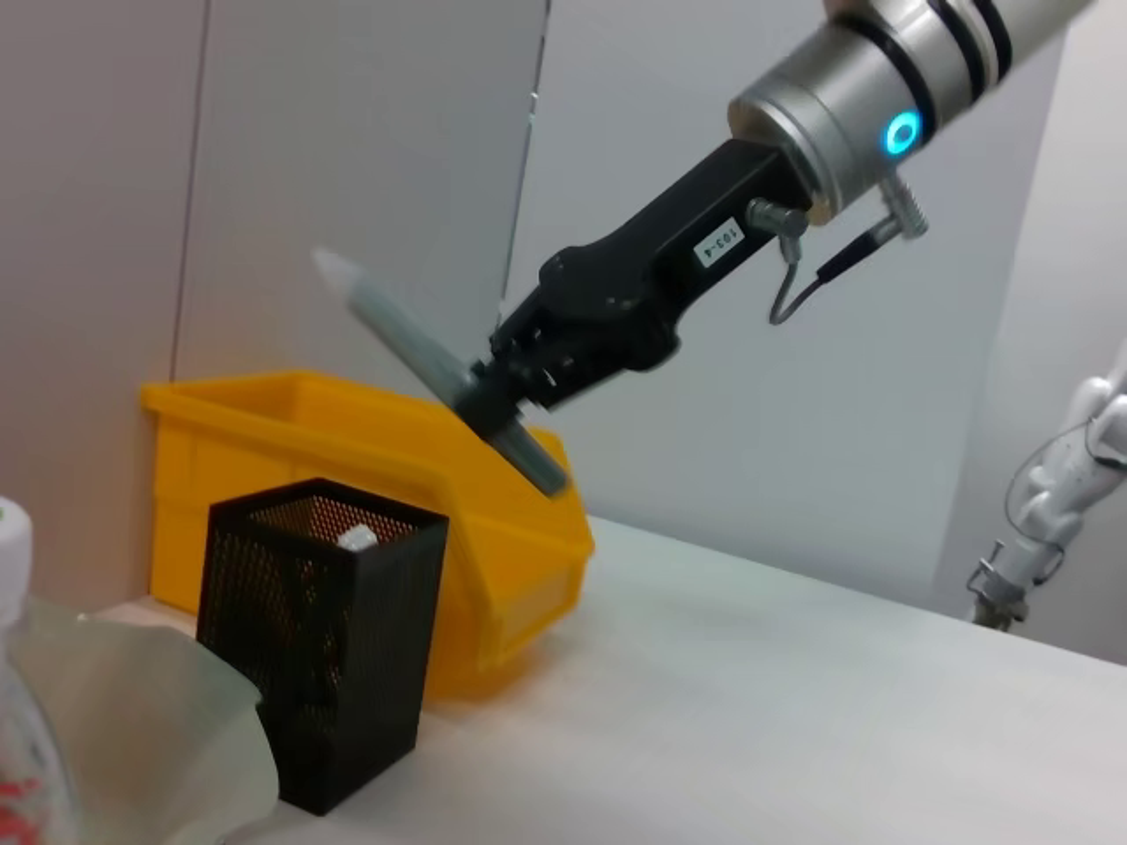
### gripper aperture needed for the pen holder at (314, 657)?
Approx. 9.7 cm

